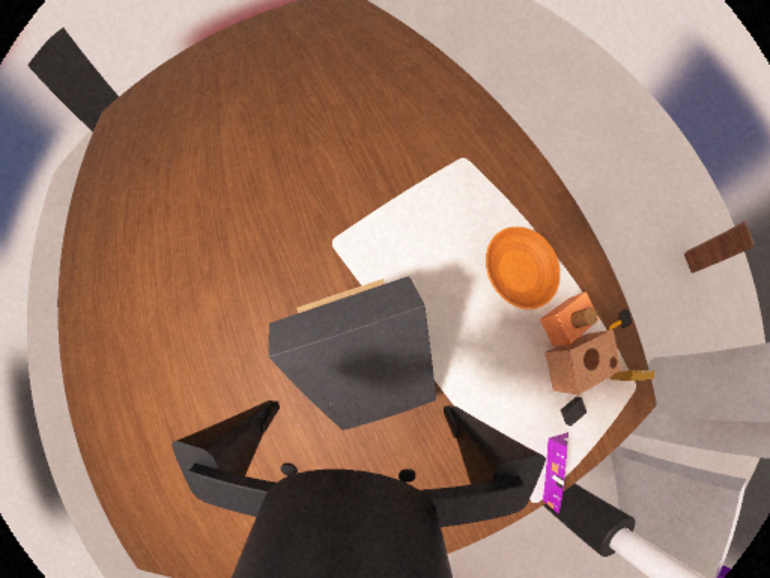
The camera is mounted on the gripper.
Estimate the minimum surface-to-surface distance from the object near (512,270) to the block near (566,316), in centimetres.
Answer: 1.5 centimeters.
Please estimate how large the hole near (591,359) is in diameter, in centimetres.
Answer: 2.8 centimeters.
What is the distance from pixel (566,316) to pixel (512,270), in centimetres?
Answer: 9.6 centimeters.
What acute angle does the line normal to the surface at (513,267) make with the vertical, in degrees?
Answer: 0°.
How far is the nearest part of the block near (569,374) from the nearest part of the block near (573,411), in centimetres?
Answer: 2.3 centimeters.
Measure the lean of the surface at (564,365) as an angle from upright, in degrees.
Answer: 1°.
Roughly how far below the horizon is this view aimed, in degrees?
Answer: 77°.
